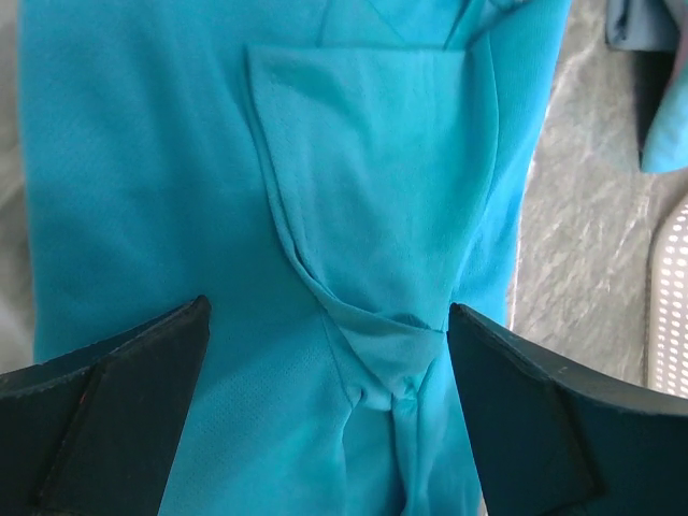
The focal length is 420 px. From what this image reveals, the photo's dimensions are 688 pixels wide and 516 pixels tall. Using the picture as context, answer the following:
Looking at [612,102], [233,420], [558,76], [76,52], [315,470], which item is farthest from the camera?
[612,102]

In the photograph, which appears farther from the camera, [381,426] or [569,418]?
[381,426]

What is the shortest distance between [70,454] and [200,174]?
0.311 feet

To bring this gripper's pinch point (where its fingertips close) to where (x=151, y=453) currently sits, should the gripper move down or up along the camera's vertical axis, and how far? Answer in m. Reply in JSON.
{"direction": "down", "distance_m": 0.032}

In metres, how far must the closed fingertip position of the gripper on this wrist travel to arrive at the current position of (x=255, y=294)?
0.032

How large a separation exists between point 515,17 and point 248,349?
201mm

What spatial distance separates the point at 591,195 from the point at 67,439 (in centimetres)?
35.6

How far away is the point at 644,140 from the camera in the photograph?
0.364m

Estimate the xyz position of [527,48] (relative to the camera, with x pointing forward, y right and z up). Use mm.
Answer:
(207, 92, 105)

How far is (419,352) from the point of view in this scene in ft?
0.685

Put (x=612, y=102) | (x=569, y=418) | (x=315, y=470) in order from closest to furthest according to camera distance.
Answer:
(x=569, y=418)
(x=315, y=470)
(x=612, y=102)

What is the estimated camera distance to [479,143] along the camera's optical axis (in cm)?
20.7

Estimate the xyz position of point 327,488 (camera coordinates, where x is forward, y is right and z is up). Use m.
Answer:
(0.202, -0.007, -0.110)

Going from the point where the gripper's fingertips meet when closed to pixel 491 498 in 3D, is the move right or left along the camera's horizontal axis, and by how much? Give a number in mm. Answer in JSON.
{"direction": "right", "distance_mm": 43}

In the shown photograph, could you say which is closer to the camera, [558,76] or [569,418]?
[569,418]

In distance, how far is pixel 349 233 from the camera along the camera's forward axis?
0.597 ft

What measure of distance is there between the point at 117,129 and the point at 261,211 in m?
0.054

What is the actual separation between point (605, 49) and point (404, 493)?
324mm

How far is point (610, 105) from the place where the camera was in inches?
12.41

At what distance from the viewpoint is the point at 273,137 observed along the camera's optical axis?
0.156 metres

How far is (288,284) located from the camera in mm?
171

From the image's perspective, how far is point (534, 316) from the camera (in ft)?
0.995

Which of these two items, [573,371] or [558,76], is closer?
[573,371]

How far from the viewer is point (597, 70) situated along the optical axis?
0.963ft

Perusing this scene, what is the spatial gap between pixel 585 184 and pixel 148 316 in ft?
1.021

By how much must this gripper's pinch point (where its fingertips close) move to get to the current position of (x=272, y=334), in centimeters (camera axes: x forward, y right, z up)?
(2.0, -2.2, -1.2)

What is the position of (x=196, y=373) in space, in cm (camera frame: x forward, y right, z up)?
(14.0, -4.9, -3.8)
